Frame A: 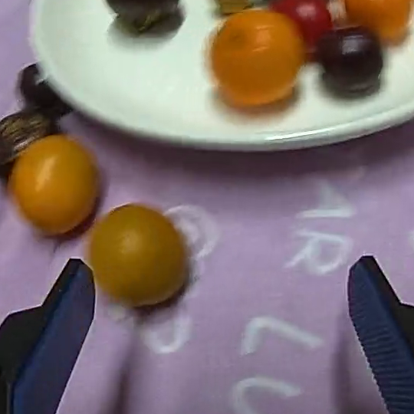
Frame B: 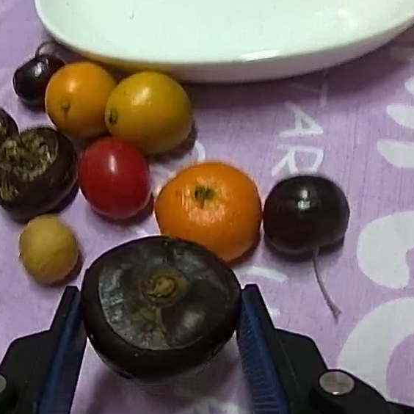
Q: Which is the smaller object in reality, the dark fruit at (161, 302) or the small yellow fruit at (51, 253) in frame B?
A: The small yellow fruit.
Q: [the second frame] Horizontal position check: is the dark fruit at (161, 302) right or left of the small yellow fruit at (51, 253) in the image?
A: Right.
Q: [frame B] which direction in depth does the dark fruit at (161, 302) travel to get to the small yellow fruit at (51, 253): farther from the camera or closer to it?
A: Farther.
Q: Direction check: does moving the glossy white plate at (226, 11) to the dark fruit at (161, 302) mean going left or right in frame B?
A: Left.
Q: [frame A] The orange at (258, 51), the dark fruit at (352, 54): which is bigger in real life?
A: The orange.
